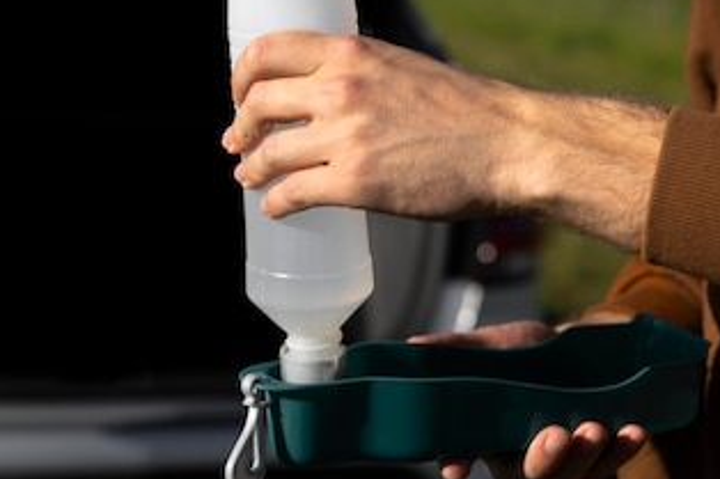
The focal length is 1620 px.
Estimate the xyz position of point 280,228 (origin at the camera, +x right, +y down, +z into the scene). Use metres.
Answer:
(-0.06, -0.01, 1.26)

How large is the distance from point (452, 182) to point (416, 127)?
0.04 m

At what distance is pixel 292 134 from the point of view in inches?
40.1

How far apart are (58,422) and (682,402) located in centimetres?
144

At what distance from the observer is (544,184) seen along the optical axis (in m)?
1.02

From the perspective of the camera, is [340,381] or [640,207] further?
[340,381]

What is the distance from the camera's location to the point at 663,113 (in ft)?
3.48

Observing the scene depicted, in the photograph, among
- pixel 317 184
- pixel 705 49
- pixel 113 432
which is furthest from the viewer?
pixel 113 432

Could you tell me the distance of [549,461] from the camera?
1246 mm

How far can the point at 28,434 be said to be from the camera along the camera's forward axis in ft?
8.32

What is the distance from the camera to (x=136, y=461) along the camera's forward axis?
2.53m

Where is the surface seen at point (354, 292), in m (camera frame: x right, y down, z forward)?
(0.00, 0.04, 1.29)

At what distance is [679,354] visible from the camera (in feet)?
4.52

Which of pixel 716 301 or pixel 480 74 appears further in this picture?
pixel 716 301

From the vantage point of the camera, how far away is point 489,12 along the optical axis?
17434mm

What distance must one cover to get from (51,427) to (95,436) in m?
0.07

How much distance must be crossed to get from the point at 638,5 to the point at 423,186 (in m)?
17.8

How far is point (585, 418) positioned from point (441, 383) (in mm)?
136

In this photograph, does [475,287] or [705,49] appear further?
[475,287]

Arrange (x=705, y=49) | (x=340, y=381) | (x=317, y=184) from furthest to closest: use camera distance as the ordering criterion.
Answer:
(x=705, y=49), (x=340, y=381), (x=317, y=184)

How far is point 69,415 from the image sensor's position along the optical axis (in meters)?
2.57

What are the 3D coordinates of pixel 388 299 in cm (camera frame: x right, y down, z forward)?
(5, 10, 281)

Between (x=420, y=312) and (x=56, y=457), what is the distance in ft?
2.14
